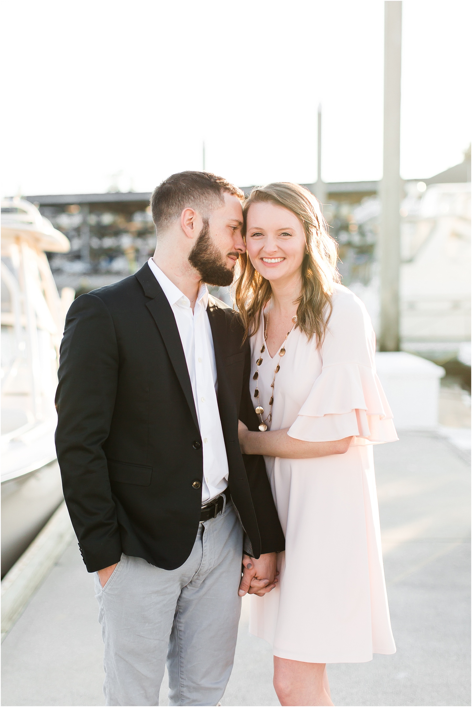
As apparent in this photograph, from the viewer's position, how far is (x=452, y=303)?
14188 mm

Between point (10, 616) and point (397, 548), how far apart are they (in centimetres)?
238

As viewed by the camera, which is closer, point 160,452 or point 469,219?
point 160,452

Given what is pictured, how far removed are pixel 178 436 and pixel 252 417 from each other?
1.38ft

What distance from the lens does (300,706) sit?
1.74 m

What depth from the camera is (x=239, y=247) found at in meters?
1.86

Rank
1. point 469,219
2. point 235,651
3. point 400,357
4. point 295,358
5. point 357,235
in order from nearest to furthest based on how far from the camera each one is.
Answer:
point 295,358
point 235,651
point 400,357
point 469,219
point 357,235

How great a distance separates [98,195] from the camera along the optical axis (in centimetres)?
2428

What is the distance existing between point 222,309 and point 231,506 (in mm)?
706

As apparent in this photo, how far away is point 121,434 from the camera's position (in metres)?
1.58

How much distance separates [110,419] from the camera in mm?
1523

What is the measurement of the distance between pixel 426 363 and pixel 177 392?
5.99m

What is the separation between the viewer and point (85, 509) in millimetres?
1511

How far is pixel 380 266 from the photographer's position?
7.93 metres

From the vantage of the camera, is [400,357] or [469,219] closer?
[400,357]

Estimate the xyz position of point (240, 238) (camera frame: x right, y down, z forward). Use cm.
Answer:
(2, -40, 187)

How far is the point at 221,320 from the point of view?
1.89 m

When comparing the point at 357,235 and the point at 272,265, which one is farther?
the point at 357,235

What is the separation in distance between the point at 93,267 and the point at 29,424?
2206cm

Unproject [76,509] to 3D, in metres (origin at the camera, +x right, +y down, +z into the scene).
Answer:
(-0.45, 0.44, 1.52)

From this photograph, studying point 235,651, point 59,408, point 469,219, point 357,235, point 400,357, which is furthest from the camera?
point 357,235

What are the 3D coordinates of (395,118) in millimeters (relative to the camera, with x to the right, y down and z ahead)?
(2252, -3323, 7566)

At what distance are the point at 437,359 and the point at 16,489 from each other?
12.3 meters
